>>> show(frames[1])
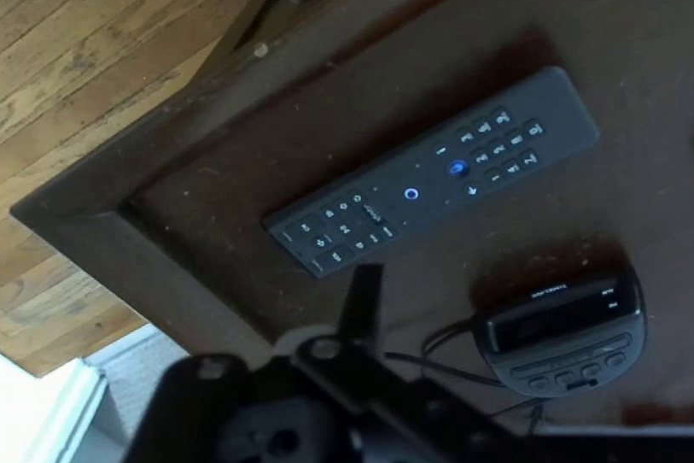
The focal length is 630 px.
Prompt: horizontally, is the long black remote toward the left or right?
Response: right

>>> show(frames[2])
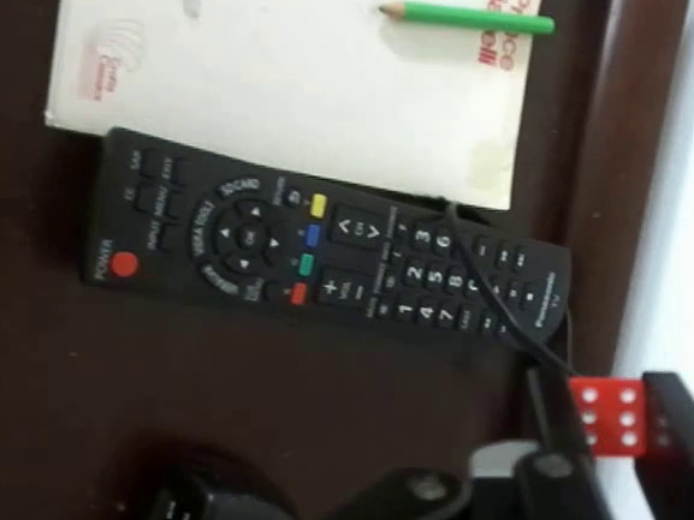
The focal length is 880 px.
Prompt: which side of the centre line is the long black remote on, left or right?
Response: left

